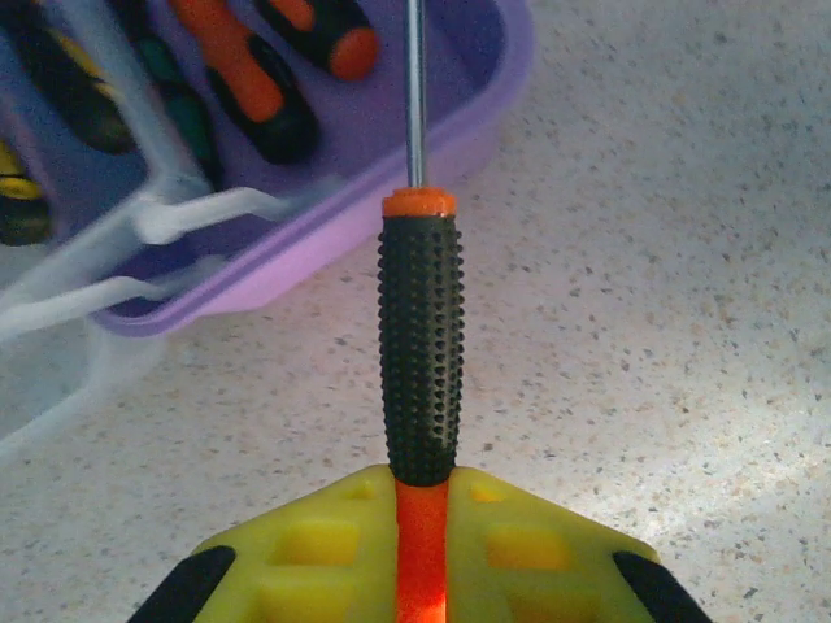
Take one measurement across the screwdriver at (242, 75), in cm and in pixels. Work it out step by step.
Physical size ≈ 2.8 cm
Opposite edges: (215, 90), (279, 57)
Size in the image = √((279 - 215)² + (90 - 57)²) = 72 px
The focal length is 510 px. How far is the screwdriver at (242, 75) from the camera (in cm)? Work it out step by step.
Depth = focal length × physical size / size in the image = 510 × 2.8 / 72 = 19.8 cm
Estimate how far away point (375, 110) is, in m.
0.21
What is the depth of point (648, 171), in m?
0.19
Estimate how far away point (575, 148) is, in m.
0.20
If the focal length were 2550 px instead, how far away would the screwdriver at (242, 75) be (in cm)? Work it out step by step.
Depth = focal length × physical size / size in the image = 2550 × 2.8 / 72 = 99.2 cm
